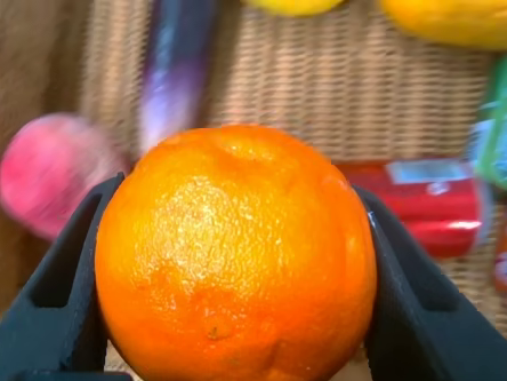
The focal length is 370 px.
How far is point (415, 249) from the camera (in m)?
0.096
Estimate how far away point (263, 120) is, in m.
0.251
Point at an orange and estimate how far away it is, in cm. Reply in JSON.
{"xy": [234, 263], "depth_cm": 7.4}
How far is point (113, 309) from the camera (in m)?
0.084
